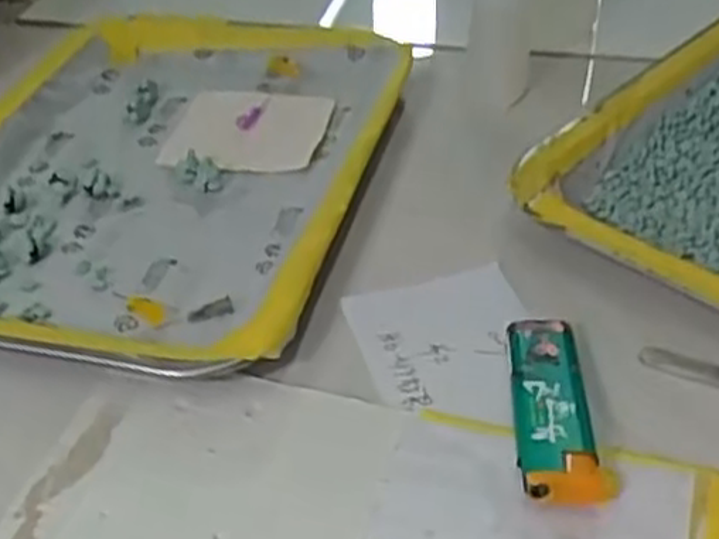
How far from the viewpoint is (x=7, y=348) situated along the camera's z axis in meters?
0.34

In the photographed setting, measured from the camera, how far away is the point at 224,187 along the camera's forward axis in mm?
435

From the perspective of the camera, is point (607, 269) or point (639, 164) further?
point (639, 164)

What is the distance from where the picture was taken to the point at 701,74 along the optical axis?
0.47 metres

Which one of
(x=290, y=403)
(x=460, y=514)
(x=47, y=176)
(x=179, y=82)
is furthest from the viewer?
(x=179, y=82)

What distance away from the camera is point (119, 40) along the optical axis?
542 mm

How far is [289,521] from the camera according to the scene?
28.7cm

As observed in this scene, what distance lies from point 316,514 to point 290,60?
291mm

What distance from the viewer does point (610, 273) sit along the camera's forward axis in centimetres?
35.3

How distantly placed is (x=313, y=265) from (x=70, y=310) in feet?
0.33

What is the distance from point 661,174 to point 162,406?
0.23 m

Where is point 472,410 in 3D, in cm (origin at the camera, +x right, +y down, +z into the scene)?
(3.7, 4.7, 32.1)

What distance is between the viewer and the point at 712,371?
1.082ft

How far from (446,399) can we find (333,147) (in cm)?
16.8

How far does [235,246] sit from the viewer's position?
0.40 metres

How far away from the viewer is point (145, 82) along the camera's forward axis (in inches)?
19.73

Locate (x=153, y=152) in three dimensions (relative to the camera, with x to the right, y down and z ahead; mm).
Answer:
(-98, -56, 462)

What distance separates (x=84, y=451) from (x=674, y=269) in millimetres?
211

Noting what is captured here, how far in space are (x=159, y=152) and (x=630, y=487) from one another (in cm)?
27.2

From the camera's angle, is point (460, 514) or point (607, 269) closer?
point (460, 514)

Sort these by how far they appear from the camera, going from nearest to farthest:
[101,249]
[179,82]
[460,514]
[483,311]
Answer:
[460,514], [483,311], [101,249], [179,82]

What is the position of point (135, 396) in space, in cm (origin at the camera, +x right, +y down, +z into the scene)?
(-7.7, 4.4, 32.7)

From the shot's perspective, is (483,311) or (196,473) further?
(483,311)
